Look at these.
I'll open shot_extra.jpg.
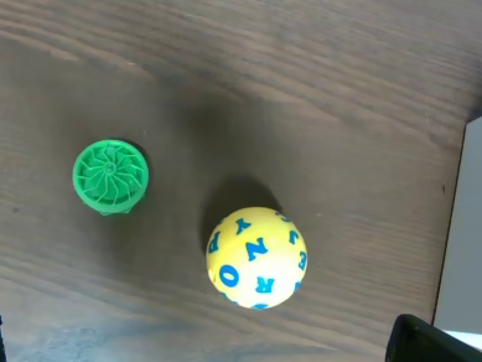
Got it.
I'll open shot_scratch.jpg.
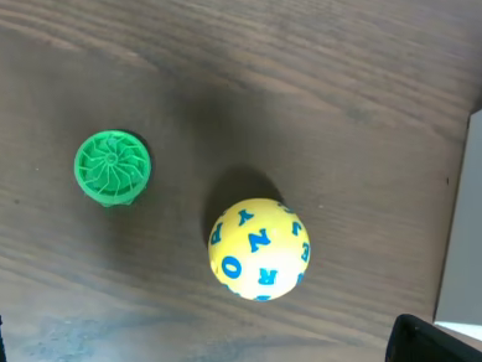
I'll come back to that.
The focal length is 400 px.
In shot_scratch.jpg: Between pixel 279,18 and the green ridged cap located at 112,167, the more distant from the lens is pixel 279,18.
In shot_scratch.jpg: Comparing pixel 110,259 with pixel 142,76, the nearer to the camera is pixel 110,259.
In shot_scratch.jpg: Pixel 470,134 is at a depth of thirty-seven centimetres.
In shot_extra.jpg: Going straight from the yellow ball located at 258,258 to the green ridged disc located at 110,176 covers eleven centimetres.
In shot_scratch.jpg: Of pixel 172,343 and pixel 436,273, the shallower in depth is pixel 172,343.
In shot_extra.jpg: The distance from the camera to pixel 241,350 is twenty-eight centimetres.
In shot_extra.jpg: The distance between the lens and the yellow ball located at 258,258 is twenty-four centimetres.
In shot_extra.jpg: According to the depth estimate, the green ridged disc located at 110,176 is twenty-seven centimetres from the camera.
